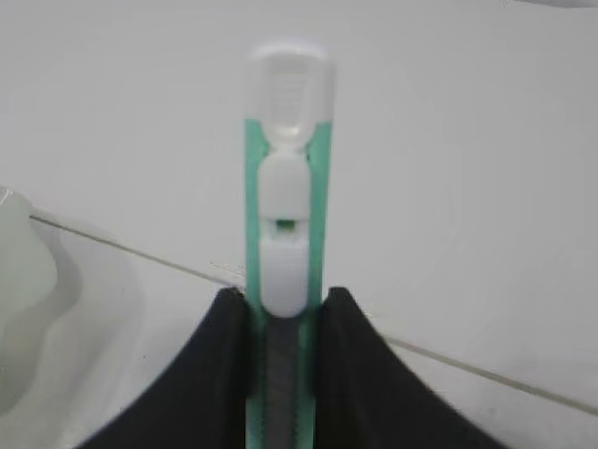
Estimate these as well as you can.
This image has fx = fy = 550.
What distance separates the spot at (510, 320) from the camera, in mm?
approximately 356 mm
How much more depth does the spot at (106, 91) have than the spot at (111, 158), in mm?
approximately 78 mm
What's the depth to the spot at (280, 284), in mm?
approximately 104 mm
Could you check if the spot at (54, 295) is closer to the camera than 490 mm?
yep
